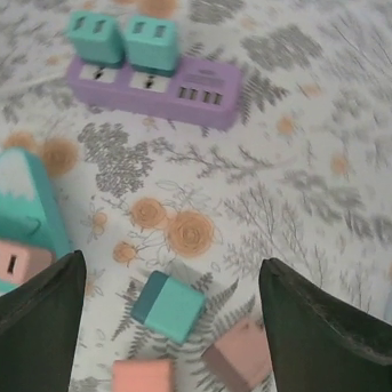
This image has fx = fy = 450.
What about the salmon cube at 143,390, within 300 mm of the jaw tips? Yes
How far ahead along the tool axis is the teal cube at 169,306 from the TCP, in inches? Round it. The teal cube at 169,306: 3 in.
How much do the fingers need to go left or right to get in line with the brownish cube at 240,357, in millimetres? That's 46 mm right.
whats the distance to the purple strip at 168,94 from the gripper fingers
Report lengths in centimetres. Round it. roughly 27 cm
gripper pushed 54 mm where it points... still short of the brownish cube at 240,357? No
